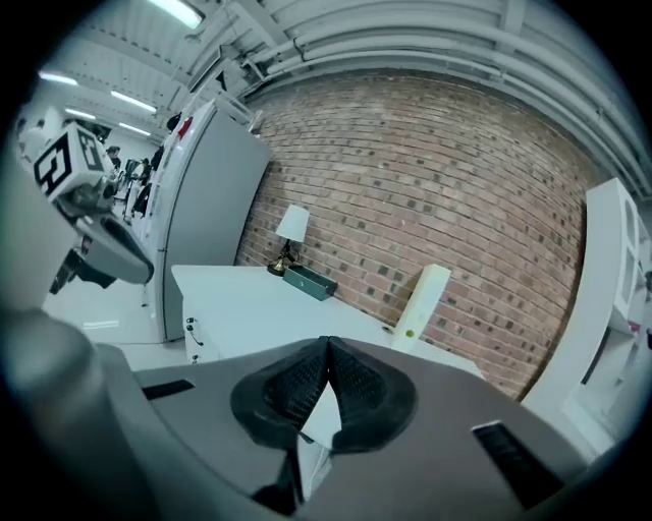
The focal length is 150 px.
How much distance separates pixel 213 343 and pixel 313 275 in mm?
572

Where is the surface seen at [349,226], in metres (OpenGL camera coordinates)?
(0.117, 0.179, -0.781)

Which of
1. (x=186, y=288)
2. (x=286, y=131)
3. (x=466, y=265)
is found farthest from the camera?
(x=286, y=131)

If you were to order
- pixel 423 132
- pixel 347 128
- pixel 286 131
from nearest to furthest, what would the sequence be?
pixel 423 132, pixel 347 128, pixel 286 131

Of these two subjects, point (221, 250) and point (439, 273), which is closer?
point (439, 273)

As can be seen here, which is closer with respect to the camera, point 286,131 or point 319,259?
point 319,259

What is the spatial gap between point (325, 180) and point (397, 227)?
0.499m

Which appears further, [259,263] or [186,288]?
[259,263]

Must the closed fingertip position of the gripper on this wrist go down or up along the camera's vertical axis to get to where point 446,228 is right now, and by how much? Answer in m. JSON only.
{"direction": "up", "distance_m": 0.201}

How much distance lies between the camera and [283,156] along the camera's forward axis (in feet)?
3.280

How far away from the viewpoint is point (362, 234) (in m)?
0.754

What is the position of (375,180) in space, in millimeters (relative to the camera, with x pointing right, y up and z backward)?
(252, 421, -733)

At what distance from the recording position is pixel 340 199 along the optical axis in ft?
2.645

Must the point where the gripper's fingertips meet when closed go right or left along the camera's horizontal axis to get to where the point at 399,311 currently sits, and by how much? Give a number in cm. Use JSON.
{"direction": "right", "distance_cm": 35.0}

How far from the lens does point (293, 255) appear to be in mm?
911

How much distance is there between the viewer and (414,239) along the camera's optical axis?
65.4 centimetres

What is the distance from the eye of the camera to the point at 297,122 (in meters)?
0.971

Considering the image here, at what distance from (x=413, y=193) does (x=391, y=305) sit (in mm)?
553

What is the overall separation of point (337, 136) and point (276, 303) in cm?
103.1

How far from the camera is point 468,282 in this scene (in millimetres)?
545

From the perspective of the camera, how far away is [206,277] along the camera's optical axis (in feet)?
1.572

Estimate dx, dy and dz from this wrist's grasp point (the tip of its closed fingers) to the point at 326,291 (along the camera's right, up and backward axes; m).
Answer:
(0.003, -0.088, -0.583)

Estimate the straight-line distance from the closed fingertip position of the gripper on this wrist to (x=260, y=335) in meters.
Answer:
0.317

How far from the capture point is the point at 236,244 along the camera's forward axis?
1.030 metres

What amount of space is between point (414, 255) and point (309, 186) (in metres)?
0.715

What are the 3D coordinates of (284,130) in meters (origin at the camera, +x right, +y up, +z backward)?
(-0.353, 1.079, -1.023)

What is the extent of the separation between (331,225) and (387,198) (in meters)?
0.323
